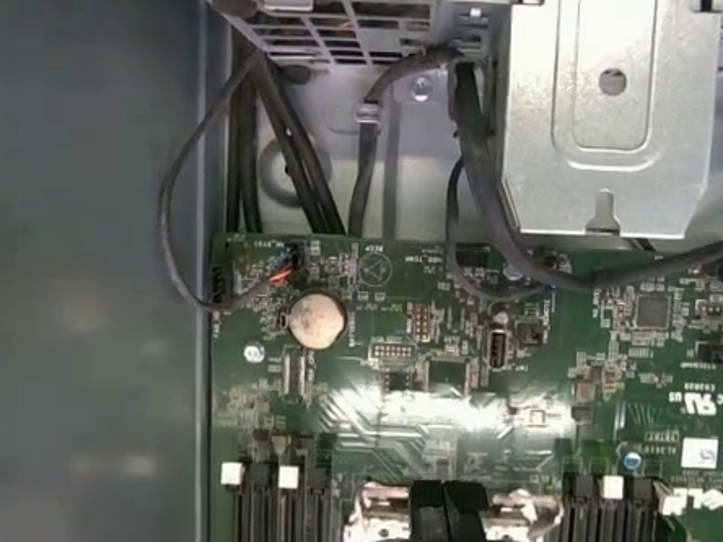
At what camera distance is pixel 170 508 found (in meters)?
0.22

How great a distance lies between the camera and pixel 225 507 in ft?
0.84

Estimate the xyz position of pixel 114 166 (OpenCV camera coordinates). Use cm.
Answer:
(-6.4, -2.7, 17.2)

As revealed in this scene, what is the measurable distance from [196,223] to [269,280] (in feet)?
0.12

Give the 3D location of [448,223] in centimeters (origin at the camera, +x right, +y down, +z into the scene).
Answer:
(3.1, -1.7, 22.9)

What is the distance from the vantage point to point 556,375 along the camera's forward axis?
23.9 centimetres

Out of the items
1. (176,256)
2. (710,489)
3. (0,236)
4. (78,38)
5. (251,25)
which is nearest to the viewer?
(0,236)

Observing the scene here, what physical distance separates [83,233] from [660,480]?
0.21 metres

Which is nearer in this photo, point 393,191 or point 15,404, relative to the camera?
point 15,404

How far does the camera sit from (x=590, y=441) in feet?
0.79

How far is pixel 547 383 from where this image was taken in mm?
239

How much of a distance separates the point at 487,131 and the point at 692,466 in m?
0.16

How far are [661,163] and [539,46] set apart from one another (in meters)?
0.04

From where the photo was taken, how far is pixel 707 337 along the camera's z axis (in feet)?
0.76

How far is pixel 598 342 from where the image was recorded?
23.6 centimetres

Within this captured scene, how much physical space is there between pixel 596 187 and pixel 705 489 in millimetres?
157

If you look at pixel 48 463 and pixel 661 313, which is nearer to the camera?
pixel 48 463

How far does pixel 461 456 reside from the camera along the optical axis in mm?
246

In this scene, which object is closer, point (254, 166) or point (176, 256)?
point (176, 256)

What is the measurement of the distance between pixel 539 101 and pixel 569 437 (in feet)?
0.47

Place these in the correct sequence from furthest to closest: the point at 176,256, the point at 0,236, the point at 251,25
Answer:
the point at 176,256
the point at 251,25
the point at 0,236

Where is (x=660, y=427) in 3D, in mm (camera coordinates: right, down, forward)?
(113, 59, 237)

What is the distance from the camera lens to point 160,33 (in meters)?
0.20
